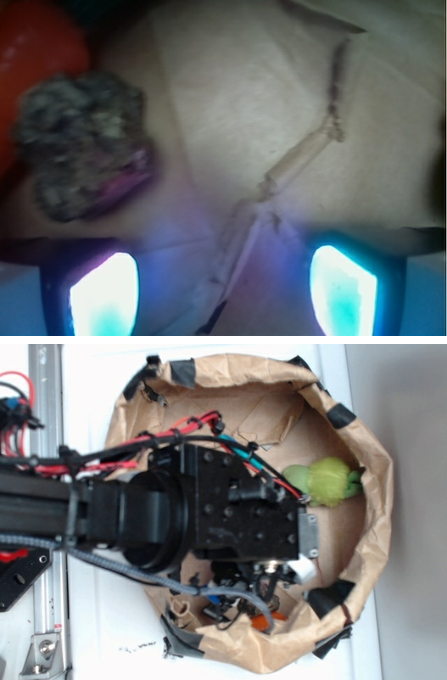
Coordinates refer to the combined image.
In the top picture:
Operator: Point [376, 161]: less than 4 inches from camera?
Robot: Yes.
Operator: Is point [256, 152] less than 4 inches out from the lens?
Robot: Yes.
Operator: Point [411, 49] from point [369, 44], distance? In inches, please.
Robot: 0.6 inches.
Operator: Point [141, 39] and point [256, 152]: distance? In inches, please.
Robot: 2.3 inches.
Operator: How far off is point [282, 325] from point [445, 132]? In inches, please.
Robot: 3.4 inches.
